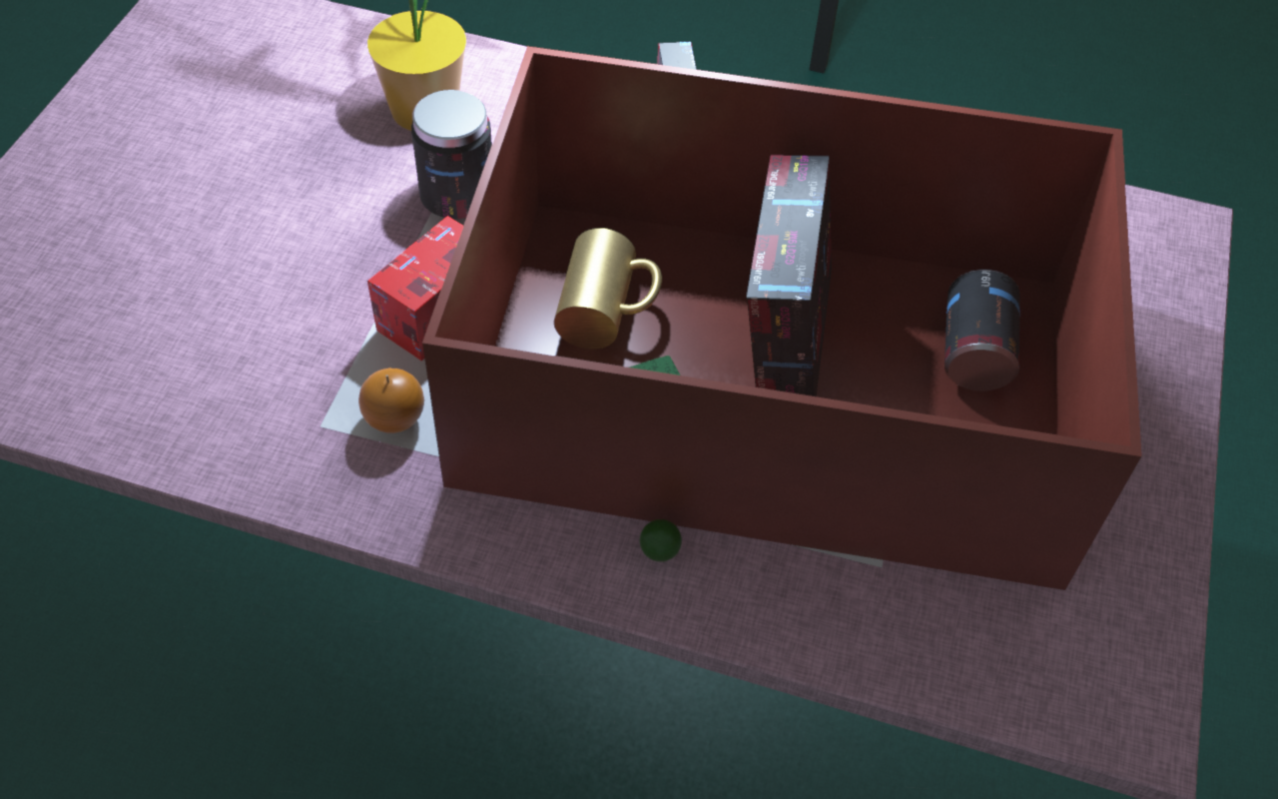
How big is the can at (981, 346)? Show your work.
Real size ≈ 12.6 cm
Endpoints: (981, 270), (981, 391)
Apparent size = 391 - 270 = 121 px
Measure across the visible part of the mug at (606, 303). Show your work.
Real size ≈ 12.4 cm
Endpoints: (594, 348), (625, 237)
Apparent size = √((625 - 594)² + (348 - 237)²) = 115 px
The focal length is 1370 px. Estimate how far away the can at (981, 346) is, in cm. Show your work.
Distance from the camera = focal length × real size / apparent size = 1370 × 12.6 / 121 = 142.7 cm
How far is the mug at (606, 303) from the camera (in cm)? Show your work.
Distance from the camera = focal length × real size / apparent size = 1370 × 12.4 / 115 = 147.7 cm
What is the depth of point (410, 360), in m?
1.43
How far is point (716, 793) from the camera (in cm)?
207.5
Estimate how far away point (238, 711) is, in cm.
212.9
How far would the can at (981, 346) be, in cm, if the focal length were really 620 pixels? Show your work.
Distance from the camera = focal length × real size / apparent size = 620 × 12.6 / 121 = 64.6 cm
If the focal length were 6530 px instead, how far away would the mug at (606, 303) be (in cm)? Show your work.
Distance from the camera = focal length × real size / apparent size = 6530 × 12.4 / 115 = 704.1 cm
